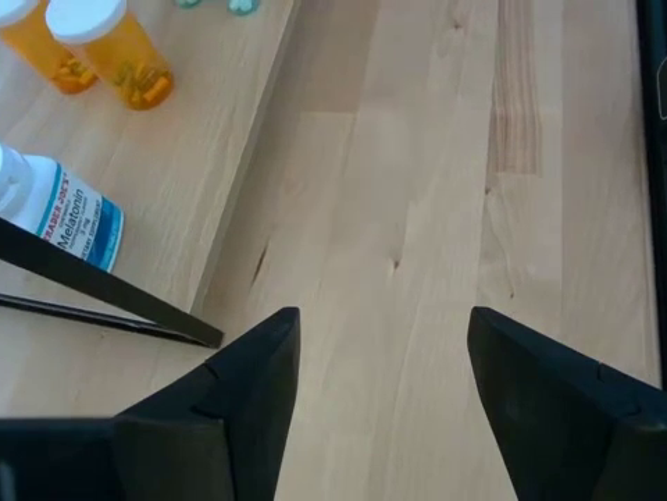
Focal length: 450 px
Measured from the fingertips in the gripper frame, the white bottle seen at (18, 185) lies 15.3 centimeters left, 1.7 centimeters up and 9.8 centimeters forward.
